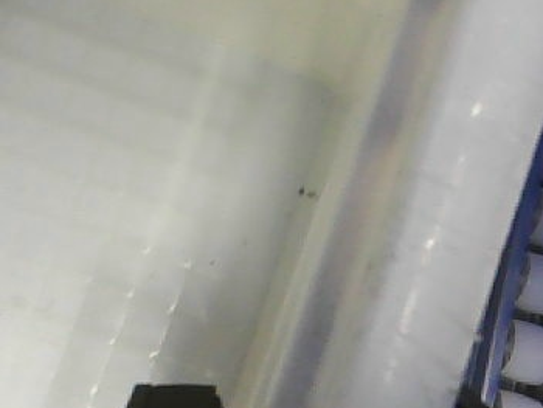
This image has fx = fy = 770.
distance from camera to the point at (289, 151) (centimeters)? Number only.
29.1

How far does the camera sit from the point at (191, 328) (centimeters)? Number only.
28.7

How much farther into the scene does the point at (295, 89) lie than the point at (428, 196) (centimeters)? Number only.
20.4

What depth does the camera see the point at (312, 47) at (centimeters)? Number only.
26.6

How far into the scene is the point at (84, 287), counting from the camera (centimeters)? Number only.
30.4

What is the distance between the camera and the point at (204, 292) (centimeters)? Number only.
28.8

Based on this photo, what's the distance between the point at (204, 292) and the point at (312, 47) (centimeters)? Number only.
9.9

